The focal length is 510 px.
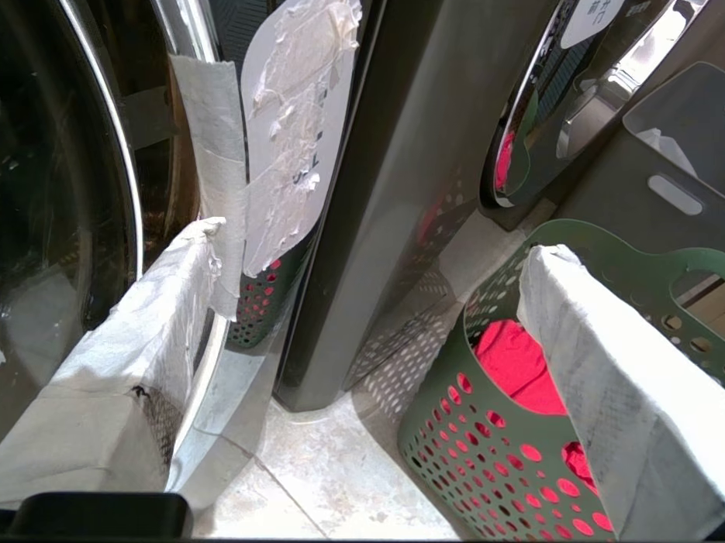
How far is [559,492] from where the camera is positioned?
0.427m

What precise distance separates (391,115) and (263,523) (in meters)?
0.511

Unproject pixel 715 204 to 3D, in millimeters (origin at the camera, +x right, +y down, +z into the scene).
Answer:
(470, -90, 710)

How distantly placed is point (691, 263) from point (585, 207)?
30.3 cm

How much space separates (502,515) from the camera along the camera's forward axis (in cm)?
52.0

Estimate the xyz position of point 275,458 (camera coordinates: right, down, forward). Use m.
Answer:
(-0.113, 0.241, 0.641)

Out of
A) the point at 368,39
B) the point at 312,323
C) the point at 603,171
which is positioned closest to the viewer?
the point at 368,39

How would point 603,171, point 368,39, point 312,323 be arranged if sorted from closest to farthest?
point 368,39 < point 312,323 < point 603,171

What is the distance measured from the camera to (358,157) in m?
0.313

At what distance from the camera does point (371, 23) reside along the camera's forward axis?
0.246 metres

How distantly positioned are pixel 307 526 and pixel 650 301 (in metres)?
0.469

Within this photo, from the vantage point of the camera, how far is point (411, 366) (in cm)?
76.7

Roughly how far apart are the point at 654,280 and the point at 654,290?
0.43 inches

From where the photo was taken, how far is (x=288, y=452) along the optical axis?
64.9cm

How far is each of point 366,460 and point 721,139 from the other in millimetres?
820

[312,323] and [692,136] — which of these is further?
[692,136]

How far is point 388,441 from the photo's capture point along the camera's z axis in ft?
2.270

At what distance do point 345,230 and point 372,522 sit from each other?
42.8 centimetres

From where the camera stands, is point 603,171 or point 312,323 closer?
point 312,323

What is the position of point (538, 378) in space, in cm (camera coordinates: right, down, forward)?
(20.3, 12.5, 60.2)

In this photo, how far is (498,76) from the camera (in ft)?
1.056

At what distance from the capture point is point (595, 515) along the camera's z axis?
411mm

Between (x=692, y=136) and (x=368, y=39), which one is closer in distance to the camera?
(x=368, y=39)
